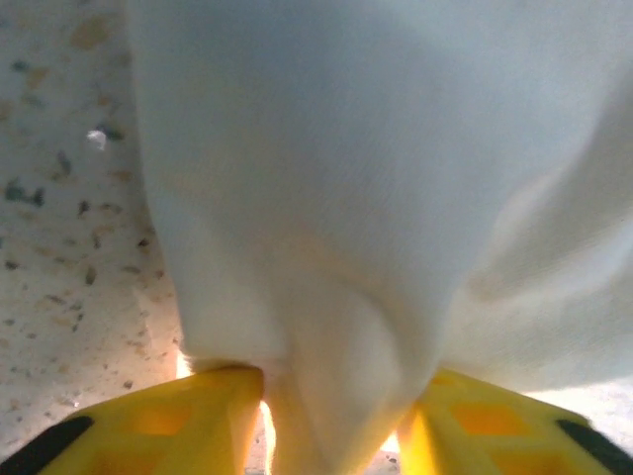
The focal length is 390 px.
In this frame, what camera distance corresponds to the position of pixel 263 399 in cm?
8.9

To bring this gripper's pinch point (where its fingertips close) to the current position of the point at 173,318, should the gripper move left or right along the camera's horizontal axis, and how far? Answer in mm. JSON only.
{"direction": "left", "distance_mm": 30}

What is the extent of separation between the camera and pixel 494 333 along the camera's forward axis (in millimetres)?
85

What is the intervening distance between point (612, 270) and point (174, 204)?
90 mm

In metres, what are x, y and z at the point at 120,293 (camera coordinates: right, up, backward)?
(-0.037, -0.011, -0.072)

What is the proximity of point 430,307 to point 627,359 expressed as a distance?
0.248 ft

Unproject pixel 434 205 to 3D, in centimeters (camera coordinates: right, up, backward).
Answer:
(1.9, 0.5, -6.3)

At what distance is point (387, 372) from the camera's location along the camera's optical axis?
77 mm

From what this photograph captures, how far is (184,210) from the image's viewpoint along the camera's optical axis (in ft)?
0.200

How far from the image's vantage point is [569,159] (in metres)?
0.065

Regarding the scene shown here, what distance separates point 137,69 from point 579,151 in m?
0.070

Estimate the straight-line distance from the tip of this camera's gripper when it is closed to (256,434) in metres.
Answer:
0.031

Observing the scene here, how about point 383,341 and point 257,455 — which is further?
point 257,455

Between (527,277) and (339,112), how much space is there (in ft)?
0.172

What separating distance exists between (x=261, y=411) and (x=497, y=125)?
0.085 m

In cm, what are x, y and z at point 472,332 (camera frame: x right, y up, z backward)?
(3.4, -2.1, -8.4)

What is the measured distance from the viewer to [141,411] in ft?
0.224

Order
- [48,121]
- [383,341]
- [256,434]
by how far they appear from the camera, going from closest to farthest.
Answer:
[48,121]
[383,341]
[256,434]

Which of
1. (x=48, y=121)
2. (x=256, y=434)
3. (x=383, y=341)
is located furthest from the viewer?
(x=256, y=434)

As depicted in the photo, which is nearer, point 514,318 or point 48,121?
point 48,121

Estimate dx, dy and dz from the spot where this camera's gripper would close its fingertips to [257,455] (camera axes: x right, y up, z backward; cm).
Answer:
(-1.9, -3.1, -2.2)

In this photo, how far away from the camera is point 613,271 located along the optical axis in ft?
0.272

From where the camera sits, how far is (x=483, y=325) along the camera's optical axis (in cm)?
8.3

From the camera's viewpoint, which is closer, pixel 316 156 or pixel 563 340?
pixel 316 156

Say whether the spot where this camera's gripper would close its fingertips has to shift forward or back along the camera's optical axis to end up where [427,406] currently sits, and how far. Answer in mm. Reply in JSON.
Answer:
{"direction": "back", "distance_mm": 23}

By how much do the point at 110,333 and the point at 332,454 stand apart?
0.177 feet

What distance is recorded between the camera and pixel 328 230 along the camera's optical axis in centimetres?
6.3
